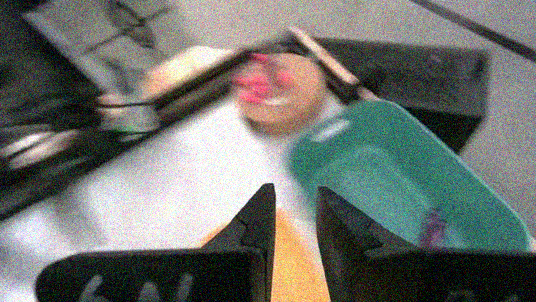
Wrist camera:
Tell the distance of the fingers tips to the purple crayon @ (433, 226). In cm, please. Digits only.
26.5

